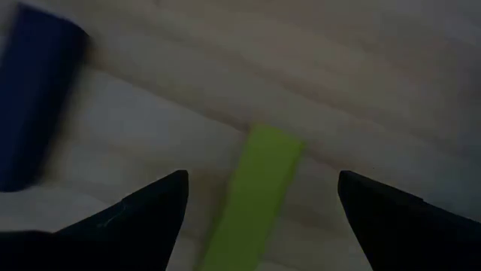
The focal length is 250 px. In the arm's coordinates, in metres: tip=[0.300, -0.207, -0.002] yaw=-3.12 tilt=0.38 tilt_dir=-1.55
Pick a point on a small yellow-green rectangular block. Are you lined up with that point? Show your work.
Small yellow-green rectangular block: pixel (255, 191)
Spot straight below the gripper: (264, 176)
Gap right in the picture ≈ -0.004 m
Gap up in the picture ≈ -0.007 m
Picture right, in the arm's axes = (cos(yaw), sin(yaw)) = (cos(-3.12), sin(-3.12)) = (-1.000, -0.022)
Picture up, in the arm's axes = (-sin(yaw), cos(yaw)) = (0.022, -1.000)
Move = gap right × picture right + gap up × picture up = -0.004 × (-1.000, -0.022) + (-0.007) × (0.022, -1.000) = (0.004, 0.007) m
Target = tip + move = (0.300, -0.207) + (0.004, 0.007) = (0.304, -0.200) m
Distance to move = √(0.004² + 0.007²) = 0.008 m
Lined up (within 0.02 m)? 0.008 < 0.02, so yes
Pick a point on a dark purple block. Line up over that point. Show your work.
Dark purple block: pixel (30, 98)
Spot straight below the gripper: (264, 176)
Gap right in the picture ≈ -0.097 m
Gap up in the picture ≈ 0.034 m
Picture right, in the arm's axes = (cos(yaw), sin(yaw)) = (cos(-3.12), sin(-3.12)) = (-1.000, -0.022)
Picture up, in the arm's axes = (-sin(yaw), cos(yaw)) = (0.022, -1.000)
Move = gap right × picture right + gap up × picture up = -0.097 × (-1.000, -0.022) + 0.034 × (0.022, -1.000) = (0.098, -0.032) m
Target = tip + move = (0.300, -0.207) + (0.098, -0.032) = (0.398, -0.239) m
Distance to move = √(0.098² + (-0.032)²) = 0.103 m
Lined up before the move (within 0.02 m)? 0.103 ≥ 0.02, so no
